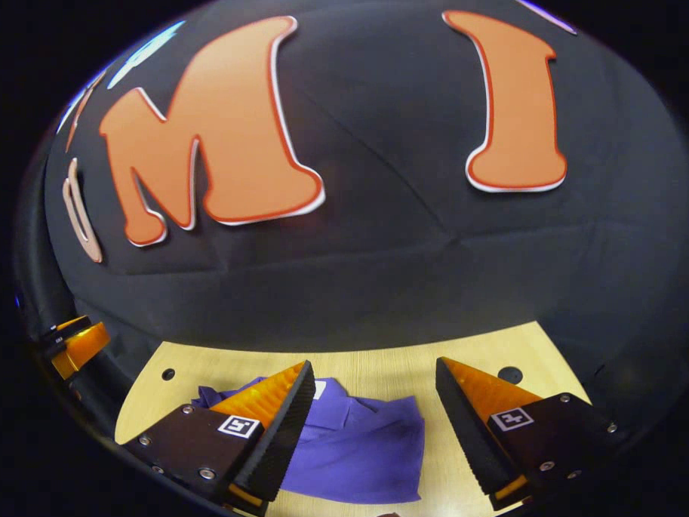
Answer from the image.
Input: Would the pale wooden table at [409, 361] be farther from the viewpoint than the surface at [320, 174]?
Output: Yes.
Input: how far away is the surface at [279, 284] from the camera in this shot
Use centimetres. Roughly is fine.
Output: Somewhere near 36 cm.
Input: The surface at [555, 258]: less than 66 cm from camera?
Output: Yes.
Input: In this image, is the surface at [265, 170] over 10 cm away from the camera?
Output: Yes.
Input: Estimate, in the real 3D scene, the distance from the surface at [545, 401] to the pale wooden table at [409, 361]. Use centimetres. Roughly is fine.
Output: Roughly 45 cm in a straight line.
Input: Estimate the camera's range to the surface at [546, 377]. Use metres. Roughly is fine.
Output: It's roughly 0.30 m from the lens.
